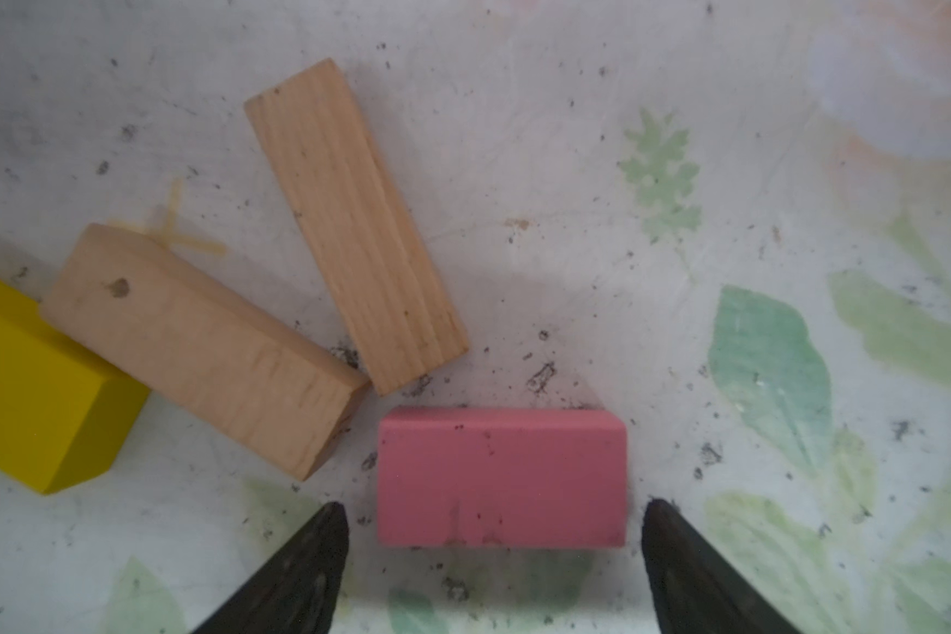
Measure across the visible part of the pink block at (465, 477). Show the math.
True size ≈ 6.0 cm
Edges: (378, 476), (626, 480)
Size in the image = √((626 - 378)² + (480 - 476)²) = 248 px
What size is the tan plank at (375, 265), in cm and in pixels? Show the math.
True size ≈ 7.5 cm
Edges: (287, 80), (427, 373)
Size in the image = √((427 - 287)² + (373 - 80)²) = 325 px
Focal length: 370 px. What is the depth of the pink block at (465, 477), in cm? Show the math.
Depth = focal length · true size / size in the image = 370 · 6.0 / 248 = 9.0 cm
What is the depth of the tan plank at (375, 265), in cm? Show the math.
Depth = focal length · true size / size in the image = 370 · 7.5 / 325 = 8.5 cm
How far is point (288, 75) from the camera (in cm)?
10.4
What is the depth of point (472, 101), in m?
0.10
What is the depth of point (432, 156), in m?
0.10
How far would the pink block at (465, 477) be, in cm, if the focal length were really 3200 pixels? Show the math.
Depth = focal length · true size / size in the image = 3200 · 6.0 / 248 = 77.4 cm
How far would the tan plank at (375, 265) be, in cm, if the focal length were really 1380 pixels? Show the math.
Depth = focal length · true size / size in the image = 1380 · 7.5 / 325 = 31.8 cm
